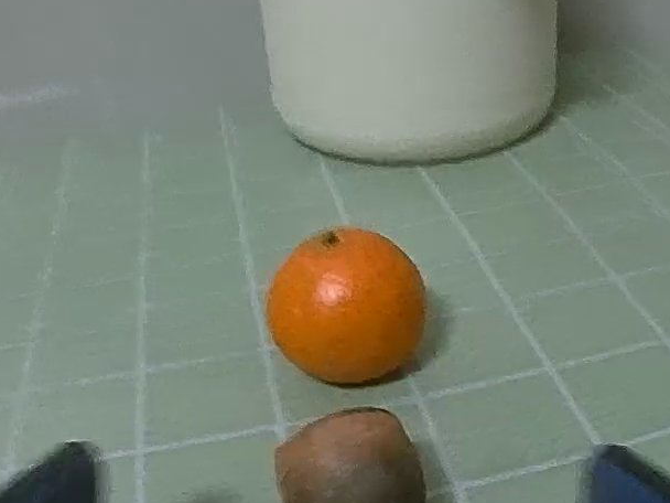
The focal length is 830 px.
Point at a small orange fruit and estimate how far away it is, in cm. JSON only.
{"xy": [347, 297], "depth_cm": 20.2}
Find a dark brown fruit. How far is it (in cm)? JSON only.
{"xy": [347, 471], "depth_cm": 15.7}
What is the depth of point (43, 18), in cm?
40.0
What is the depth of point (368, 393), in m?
0.215
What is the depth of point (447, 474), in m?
0.188
